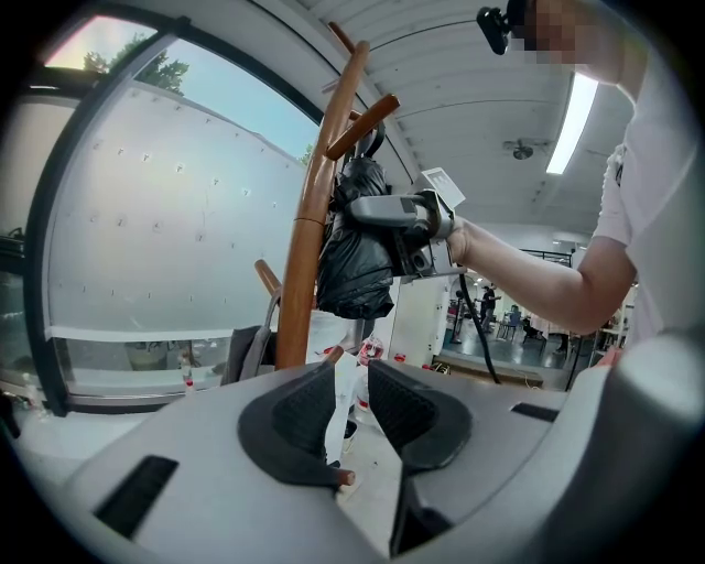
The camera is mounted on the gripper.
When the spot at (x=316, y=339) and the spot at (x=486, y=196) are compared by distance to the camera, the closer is the spot at (x=316, y=339).
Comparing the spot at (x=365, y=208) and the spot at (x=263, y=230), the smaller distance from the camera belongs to the spot at (x=365, y=208).
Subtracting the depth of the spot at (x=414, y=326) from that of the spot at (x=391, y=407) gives -163.9 cm.
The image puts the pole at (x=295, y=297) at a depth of 14.7 cm.
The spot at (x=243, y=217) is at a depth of 81.3 cm.
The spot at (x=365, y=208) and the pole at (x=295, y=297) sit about 11.2 cm from each other.
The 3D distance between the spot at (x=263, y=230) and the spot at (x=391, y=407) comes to 108.4 cm.
